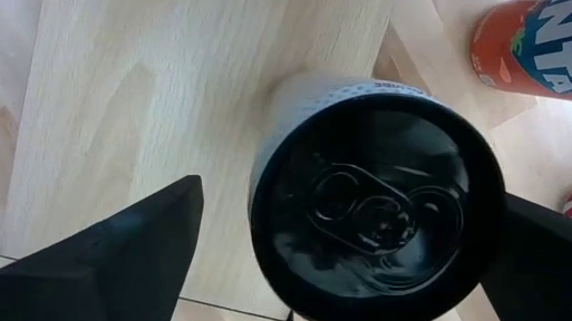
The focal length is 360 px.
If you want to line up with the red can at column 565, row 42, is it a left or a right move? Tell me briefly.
My answer: right.
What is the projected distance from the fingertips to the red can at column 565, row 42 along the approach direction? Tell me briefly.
About 3.3 inches, forward only.
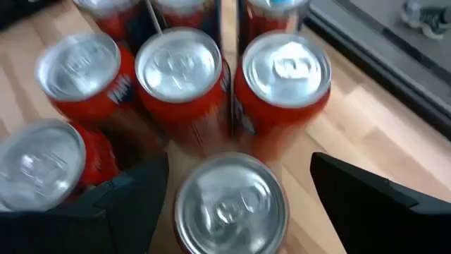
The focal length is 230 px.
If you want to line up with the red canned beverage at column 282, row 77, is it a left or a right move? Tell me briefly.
My answer: right.
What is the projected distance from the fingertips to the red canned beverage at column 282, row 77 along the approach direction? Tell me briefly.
About 1.8 inches, forward only.
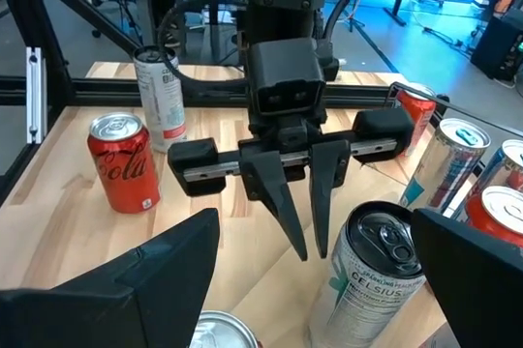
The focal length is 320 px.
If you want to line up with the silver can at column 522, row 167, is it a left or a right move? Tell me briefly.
My answer: right.
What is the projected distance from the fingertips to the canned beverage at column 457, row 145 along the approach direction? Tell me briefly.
About 8.1 inches, forward only.
